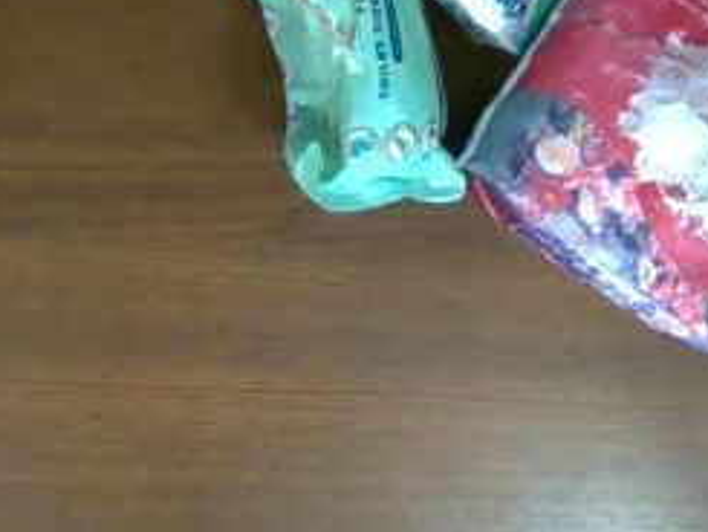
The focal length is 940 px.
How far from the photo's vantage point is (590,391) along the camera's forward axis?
15.87 inches

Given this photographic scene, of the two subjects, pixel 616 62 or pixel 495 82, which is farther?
pixel 495 82

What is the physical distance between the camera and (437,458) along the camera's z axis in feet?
1.298

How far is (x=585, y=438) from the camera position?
1.333 ft

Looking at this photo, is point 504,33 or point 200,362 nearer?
point 504,33

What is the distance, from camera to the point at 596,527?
0.414 meters

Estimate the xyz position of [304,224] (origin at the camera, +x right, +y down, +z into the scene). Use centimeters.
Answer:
(-2.0, -1.6, 36.9)

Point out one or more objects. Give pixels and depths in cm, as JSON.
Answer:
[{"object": "red packet", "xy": [686, 134], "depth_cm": 32.2}]

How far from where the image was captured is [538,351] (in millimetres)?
396

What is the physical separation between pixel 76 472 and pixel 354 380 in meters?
0.117

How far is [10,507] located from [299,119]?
0.629ft

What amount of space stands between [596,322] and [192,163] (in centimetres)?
18.0

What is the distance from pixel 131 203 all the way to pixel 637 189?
0.184 metres

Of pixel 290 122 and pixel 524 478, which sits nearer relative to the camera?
pixel 290 122

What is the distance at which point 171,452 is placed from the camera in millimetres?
374

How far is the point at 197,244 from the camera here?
1.189ft

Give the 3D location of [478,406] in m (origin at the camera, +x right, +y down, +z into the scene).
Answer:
(0.051, 0.059, 0.395)

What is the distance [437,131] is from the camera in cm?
32.8
